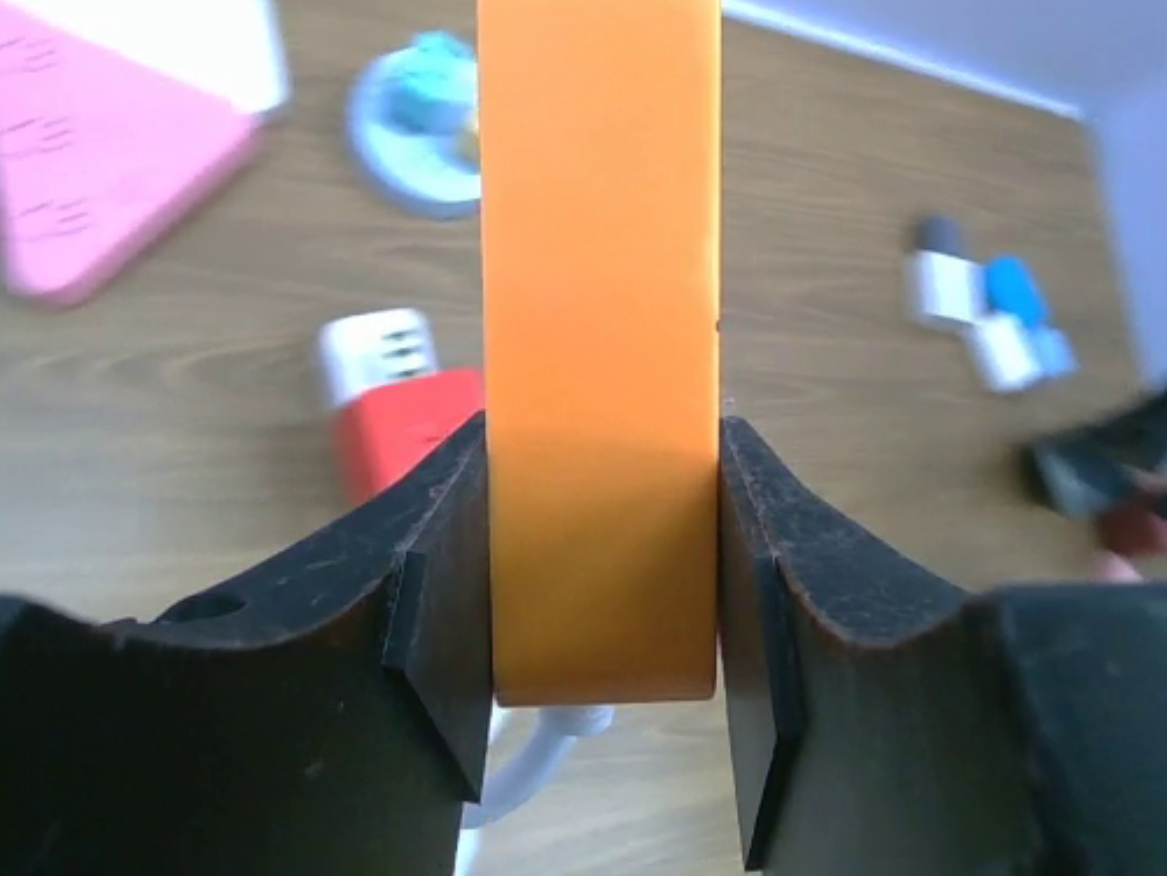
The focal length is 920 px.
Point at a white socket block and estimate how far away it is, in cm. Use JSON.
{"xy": [946, 281], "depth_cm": 73.8}
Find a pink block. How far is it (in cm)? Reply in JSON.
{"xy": [99, 150], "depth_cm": 43.0}
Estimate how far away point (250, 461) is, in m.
0.463
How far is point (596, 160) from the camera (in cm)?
11.3
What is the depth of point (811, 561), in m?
0.086
